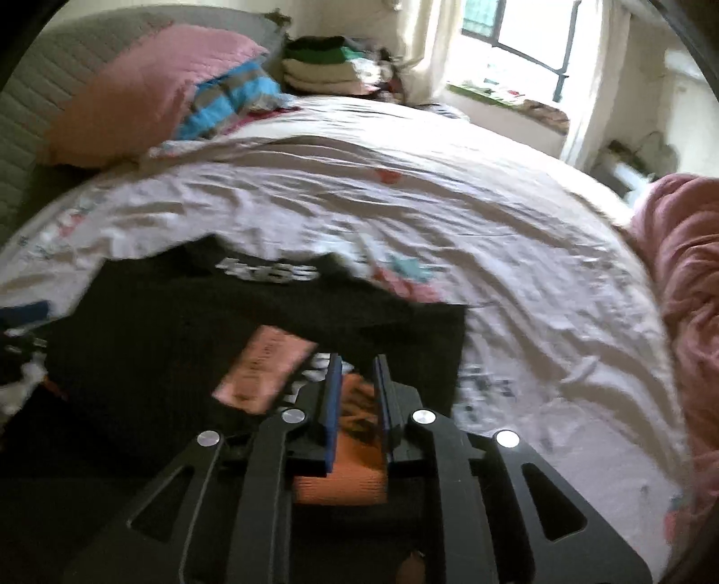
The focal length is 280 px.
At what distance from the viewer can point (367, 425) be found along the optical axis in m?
0.156

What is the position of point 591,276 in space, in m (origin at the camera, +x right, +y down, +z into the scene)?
(0.385, -0.031, 0.330)

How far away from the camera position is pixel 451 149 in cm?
70.1

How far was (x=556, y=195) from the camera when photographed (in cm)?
61.9

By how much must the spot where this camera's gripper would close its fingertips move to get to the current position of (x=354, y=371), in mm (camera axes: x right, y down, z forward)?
(-3, 17, 59)

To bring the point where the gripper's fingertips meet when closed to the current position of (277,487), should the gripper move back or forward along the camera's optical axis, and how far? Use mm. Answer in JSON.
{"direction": "back", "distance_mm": 80}

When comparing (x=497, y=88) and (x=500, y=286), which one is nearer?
(x=500, y=286)

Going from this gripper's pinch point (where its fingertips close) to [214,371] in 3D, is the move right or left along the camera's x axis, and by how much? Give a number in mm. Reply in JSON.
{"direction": "left", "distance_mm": 100}

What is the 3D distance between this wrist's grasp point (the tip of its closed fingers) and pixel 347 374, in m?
0.056

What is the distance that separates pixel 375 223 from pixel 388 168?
194 millimetres

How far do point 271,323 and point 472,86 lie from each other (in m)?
2.794

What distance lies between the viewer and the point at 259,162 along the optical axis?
1.370 ft

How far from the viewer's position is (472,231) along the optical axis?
1.152ft

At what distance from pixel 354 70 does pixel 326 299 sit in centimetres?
156.5

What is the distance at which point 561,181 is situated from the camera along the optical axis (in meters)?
0.776

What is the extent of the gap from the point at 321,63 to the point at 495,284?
162.1cm

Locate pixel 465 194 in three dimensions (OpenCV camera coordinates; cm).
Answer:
(17.8, -16.5, 40.5)

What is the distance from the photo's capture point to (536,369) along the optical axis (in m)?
0.214

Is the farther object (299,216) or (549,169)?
(549,169)

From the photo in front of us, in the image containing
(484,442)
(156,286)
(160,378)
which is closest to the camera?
(484,442)

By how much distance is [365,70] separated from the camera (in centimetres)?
121.4

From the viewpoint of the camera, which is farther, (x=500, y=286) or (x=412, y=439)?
(x=500, y=286)

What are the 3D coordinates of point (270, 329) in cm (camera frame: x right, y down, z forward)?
(-6.5, 2.6, 19.9)

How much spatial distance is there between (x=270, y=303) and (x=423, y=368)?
0.435 ft

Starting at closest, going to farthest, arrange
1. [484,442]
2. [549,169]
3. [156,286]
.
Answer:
[484,442] → [156,286] → [549,169]

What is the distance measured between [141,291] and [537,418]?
15.04 inches

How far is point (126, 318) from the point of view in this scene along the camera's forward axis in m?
0.188
